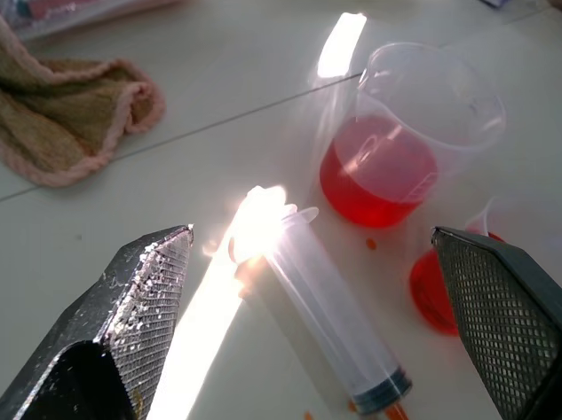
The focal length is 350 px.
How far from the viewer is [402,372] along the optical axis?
204mm

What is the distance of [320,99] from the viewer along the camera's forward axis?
352 mm

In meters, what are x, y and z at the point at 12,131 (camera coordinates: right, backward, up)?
(-0.189, -0.246, 0.056)

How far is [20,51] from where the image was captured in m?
0.249

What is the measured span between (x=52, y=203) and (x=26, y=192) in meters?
0.020

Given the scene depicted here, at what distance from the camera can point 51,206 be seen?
0.238 metres

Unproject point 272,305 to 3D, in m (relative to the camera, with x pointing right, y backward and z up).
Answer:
(-0.006, -0.229, -0.062)

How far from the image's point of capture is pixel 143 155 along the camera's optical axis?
27.5 centimetres

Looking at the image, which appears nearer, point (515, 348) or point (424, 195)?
point (515, 348)

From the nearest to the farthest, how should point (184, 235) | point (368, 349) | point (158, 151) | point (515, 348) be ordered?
1. point (515, 348)
2. point (184, 235)
3. point (368, 349)
4. point (158, 151)

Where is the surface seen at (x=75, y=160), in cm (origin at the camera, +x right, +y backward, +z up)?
(-14.5, -24.8, 3.5)

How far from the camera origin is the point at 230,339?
8.43 inches

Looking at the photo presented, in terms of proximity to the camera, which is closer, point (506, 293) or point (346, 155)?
point (506, 293)

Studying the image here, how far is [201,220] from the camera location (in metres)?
0.254

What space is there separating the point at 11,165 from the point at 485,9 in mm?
652

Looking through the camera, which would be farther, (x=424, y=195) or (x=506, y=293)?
(x=424, y=195)

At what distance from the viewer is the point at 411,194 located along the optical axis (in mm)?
237

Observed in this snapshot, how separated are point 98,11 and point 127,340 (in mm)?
343

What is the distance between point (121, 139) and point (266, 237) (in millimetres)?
140

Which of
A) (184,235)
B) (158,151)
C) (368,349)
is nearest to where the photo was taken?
(184,235)

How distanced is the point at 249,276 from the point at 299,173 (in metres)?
0.103

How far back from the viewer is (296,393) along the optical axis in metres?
0.205

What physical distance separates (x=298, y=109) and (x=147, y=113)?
0.137m
